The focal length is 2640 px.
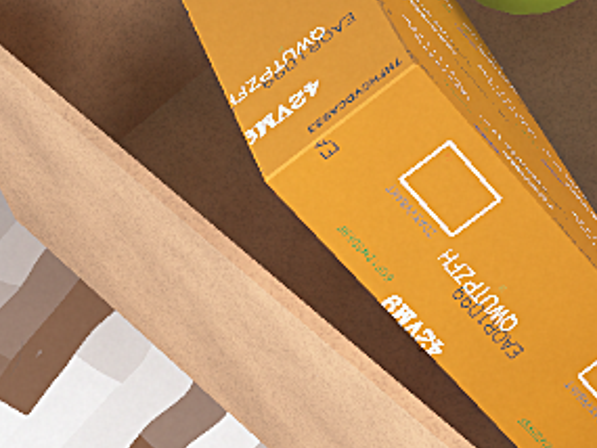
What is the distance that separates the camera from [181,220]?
0.898 m

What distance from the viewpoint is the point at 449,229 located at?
2.519 ft

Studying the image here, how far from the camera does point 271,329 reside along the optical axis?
2.959 feet

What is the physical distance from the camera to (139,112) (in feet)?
3.728

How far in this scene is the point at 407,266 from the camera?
30.37 inches

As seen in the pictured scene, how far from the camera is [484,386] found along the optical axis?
80.3 cm
